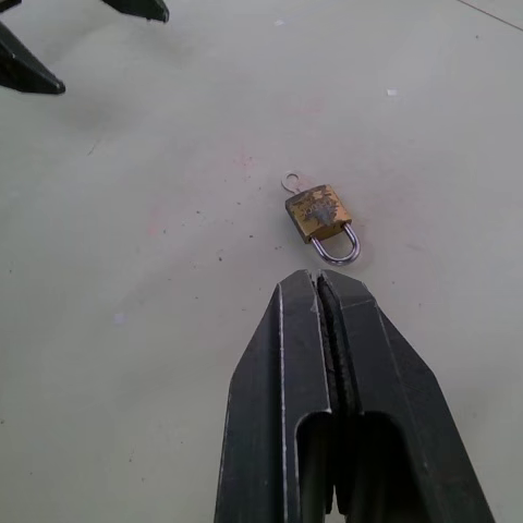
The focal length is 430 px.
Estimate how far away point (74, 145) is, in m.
0.242
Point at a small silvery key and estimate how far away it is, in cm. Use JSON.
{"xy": [292, 181], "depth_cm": 22.3}
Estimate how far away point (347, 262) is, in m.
0.198
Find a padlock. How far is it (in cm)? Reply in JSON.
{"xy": [318, 215], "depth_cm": 19.8}
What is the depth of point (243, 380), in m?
0.066
